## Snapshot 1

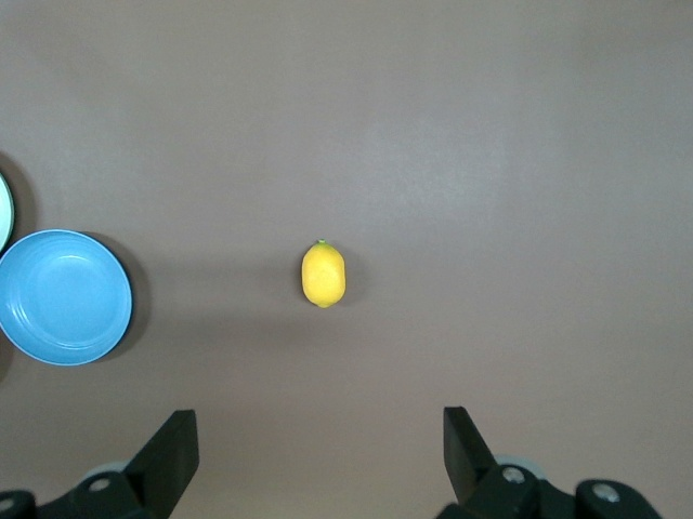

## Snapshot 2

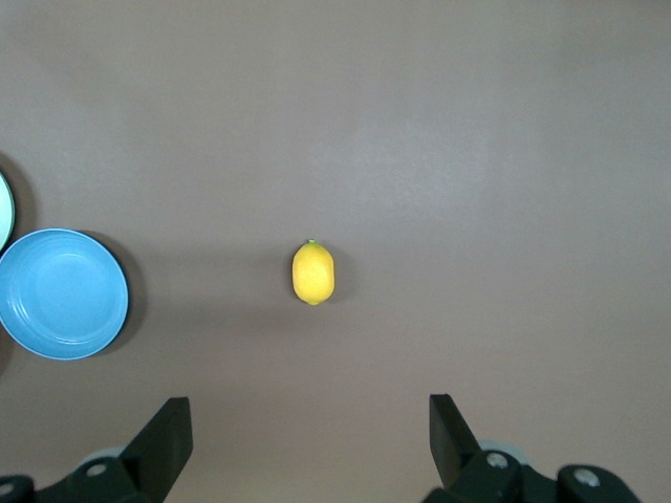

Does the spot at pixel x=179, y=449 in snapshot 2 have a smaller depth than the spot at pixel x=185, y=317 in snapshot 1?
yes
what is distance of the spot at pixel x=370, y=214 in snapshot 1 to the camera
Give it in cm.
59.9
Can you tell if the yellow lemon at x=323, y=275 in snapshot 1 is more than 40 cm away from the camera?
yes
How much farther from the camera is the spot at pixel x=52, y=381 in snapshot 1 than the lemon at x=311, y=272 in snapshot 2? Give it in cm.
8.3
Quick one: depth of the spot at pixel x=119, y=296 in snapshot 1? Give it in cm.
59.8
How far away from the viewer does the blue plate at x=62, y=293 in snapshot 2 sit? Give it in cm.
60.4
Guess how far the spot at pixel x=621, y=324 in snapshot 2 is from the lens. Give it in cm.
61.7
